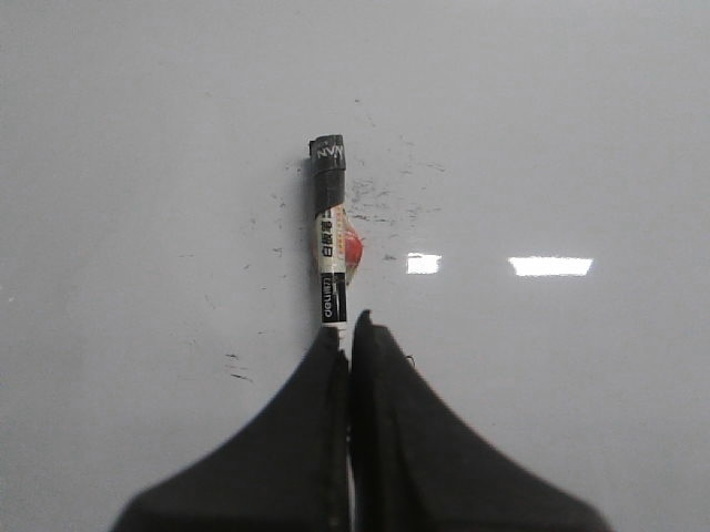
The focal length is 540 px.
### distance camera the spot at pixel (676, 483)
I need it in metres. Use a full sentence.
The depth at the spot at pixel (676, 483) is 0.314 m.

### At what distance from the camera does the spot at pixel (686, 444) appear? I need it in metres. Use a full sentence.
The depth of the spot at pixel (686, 444) is 0.316 m.

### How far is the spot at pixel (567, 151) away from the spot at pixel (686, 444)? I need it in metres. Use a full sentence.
From the spot at pixel (567, 151) to the spot at pixel (686, 444) it is 0.184 m.

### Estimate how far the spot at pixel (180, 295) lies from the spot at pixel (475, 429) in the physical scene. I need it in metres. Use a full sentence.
A straight line from the spot at pixel (475, 429) to the spot at pixel (180, 295) would be 0.192 m long.

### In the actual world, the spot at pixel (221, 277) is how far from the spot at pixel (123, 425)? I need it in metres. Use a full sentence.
In the real scene, the spot at pixel (221, 277) and the spot at pixel (123, 425) are separated by 0.103 m, point to point.

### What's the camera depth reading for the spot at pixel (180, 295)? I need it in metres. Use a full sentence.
Measured from the camera, the spot at pixel (180, 295) is 0.329 m away.

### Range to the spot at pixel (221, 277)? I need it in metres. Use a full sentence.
From the lens, the spot at pixel (221, 277) is about 0.330 m away.

